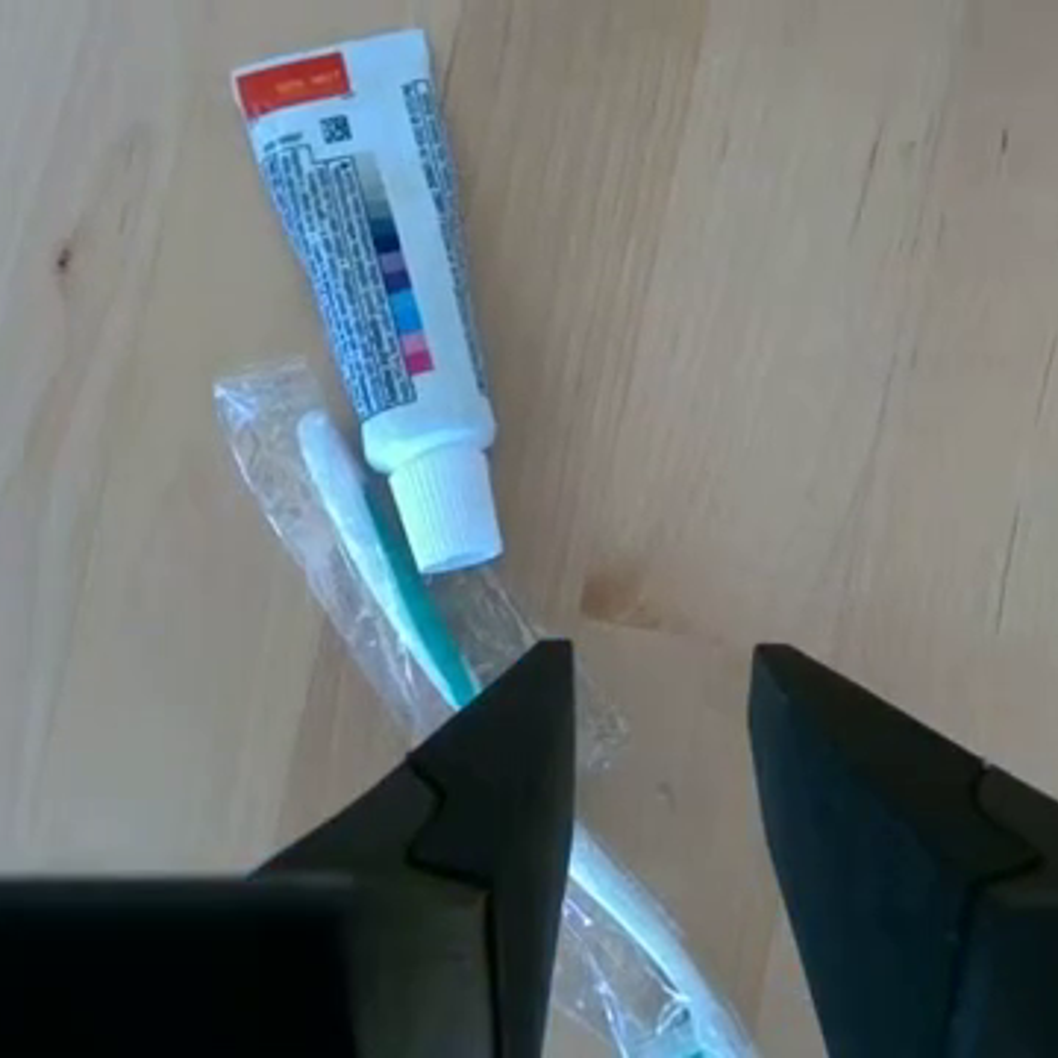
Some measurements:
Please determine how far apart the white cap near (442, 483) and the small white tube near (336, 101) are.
77 millimetres

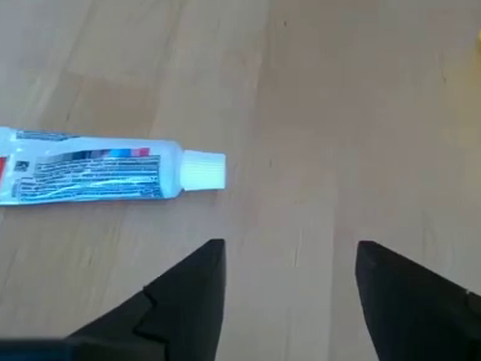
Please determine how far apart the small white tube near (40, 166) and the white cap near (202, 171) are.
67 millimetres

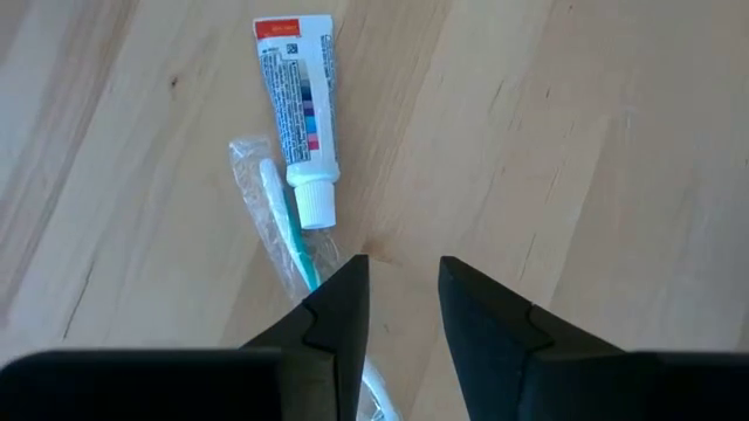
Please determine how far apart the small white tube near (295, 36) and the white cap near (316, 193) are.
77 millimetres

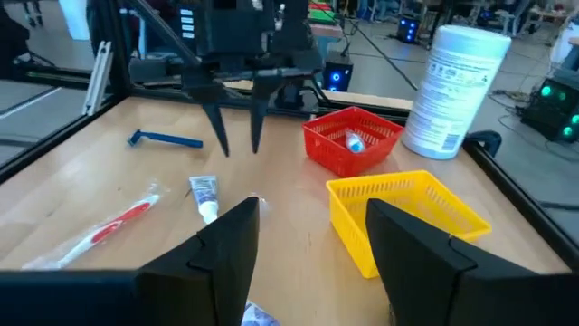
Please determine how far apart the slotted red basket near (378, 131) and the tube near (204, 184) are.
324 millimetres

